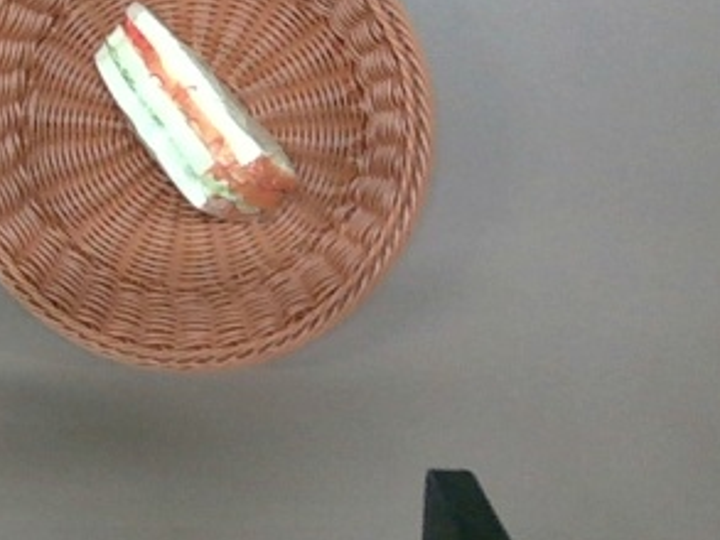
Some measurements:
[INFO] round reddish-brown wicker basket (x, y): x=28, y=241
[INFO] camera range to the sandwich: 20 inches
